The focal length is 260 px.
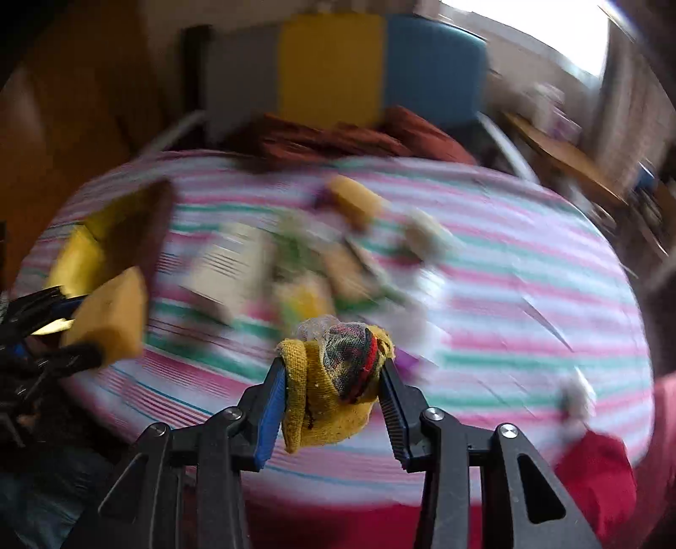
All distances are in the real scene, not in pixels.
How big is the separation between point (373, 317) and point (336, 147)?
32.6 cm

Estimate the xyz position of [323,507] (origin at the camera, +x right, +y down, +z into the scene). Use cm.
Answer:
(-0.8, 18.0, 16.5)

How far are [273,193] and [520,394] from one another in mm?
431

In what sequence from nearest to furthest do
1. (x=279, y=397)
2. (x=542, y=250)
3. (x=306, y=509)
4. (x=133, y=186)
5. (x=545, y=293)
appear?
(x=279, y=397) → (x=306, y=509) → (x=545, y=293) → (x=542, y=250) → (x=133, y=186)

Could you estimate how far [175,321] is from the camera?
25.9 centimetres

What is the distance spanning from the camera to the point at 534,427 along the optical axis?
18.6cm

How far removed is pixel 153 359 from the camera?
9.19 inches

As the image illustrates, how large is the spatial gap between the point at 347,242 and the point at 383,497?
0.27 metres

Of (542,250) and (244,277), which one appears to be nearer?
(244,277)

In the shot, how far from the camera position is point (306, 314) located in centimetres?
24.3

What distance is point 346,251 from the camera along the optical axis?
0.28 m

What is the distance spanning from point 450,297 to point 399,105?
0.81 m

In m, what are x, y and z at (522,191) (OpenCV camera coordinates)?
(0.395, -0.214, 0.400)

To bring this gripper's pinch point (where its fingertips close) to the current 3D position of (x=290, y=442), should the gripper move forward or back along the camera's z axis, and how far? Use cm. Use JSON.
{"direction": "back", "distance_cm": 2.2}

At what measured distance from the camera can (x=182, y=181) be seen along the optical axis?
0.43 meters

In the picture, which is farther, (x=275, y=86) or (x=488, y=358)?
(x=275, y=86)

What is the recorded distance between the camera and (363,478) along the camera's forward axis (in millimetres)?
178

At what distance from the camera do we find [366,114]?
0.77 metres

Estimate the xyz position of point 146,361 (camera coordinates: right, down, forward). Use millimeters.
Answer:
(-209, 75, 231)

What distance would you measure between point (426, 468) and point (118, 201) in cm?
57.4

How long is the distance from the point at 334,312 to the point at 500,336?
0.627 feet

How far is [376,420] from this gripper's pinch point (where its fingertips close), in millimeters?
114

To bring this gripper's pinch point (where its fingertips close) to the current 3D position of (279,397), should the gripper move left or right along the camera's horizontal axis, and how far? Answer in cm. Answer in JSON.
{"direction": "left", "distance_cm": 2.2}

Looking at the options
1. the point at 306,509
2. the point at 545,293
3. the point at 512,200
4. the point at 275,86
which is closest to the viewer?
the point at 306,509

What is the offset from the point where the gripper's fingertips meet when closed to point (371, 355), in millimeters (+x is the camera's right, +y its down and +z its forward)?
(16, -11, -21)
